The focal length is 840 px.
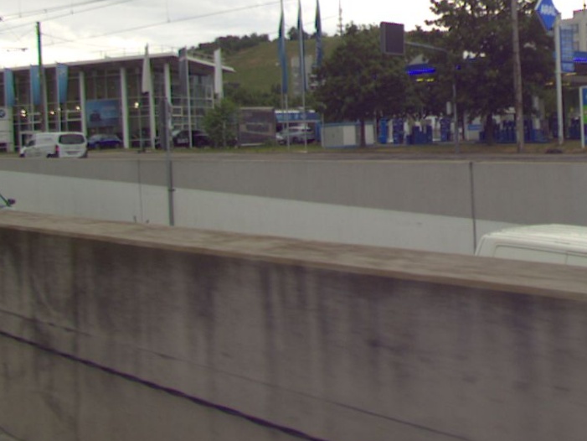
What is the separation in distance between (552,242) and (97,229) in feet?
54.1

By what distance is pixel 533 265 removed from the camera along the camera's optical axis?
27.7 ft

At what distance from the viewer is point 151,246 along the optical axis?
69.3ft

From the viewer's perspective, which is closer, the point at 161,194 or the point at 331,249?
the point at 331,249

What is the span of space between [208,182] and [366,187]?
4.93 m

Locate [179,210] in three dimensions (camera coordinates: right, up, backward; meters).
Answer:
(-2.56, 0.24, -20.04)

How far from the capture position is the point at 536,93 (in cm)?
4226

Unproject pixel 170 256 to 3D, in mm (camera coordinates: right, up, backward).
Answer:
(-2746, -782, -19997)

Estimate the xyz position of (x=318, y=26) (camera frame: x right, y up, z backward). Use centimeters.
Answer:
(164, 1219, -5359)

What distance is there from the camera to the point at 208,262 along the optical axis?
19243 millimetres

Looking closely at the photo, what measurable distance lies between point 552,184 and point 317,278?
566 cm

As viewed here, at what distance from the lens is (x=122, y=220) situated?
22105 mm

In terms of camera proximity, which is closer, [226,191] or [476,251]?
[476,251]

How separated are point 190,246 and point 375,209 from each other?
6.04m

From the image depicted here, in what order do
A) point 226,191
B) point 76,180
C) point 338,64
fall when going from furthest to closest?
point 338,64
point 76,180
point 226,191

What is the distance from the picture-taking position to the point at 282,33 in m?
56.2

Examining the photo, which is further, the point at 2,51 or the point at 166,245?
the point at 2,51

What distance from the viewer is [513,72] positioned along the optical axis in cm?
4067

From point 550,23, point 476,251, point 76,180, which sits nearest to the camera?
point 476,251

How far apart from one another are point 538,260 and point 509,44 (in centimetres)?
3531

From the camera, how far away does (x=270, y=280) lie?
667 inches

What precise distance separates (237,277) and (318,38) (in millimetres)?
38303

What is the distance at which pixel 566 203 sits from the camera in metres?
12.2
